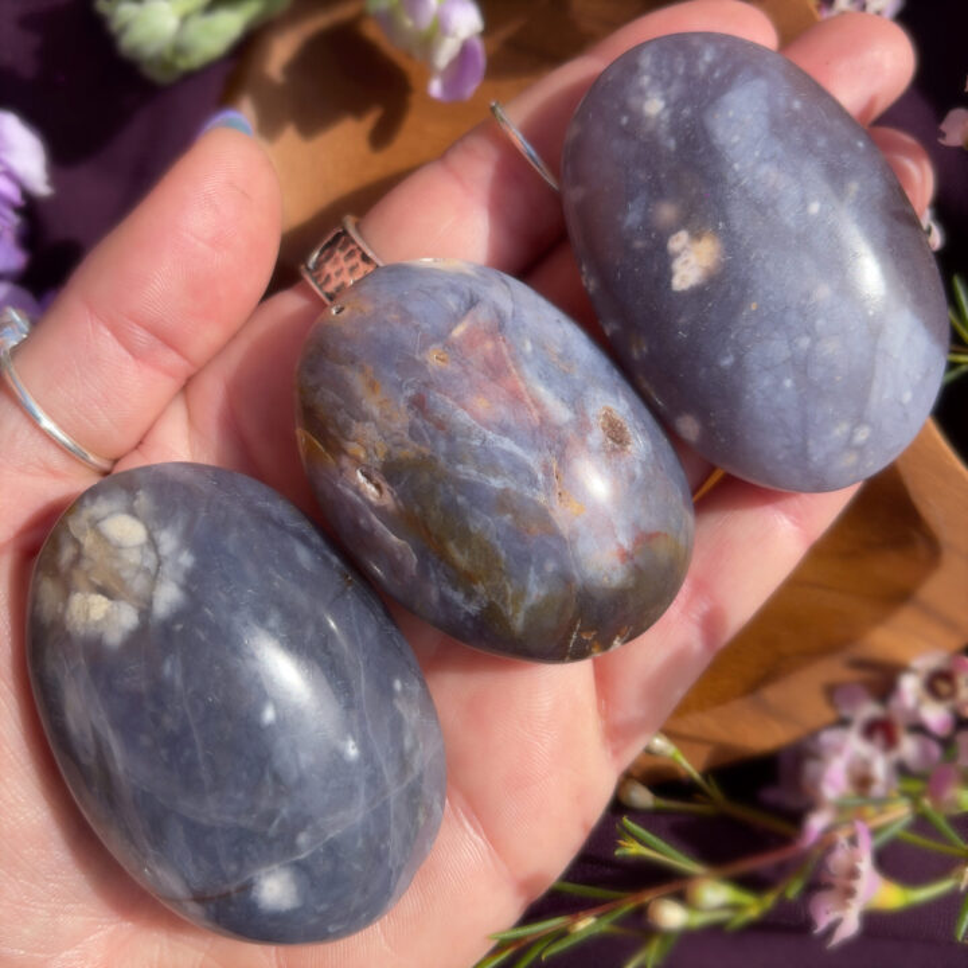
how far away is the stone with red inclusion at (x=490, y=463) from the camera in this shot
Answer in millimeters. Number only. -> 214
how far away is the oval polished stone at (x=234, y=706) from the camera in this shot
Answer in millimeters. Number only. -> 211
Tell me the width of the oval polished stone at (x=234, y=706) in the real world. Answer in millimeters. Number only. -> 47
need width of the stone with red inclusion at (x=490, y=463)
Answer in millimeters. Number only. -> 42
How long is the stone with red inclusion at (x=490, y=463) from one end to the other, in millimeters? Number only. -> 60
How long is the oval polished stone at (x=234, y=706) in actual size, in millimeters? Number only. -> 67
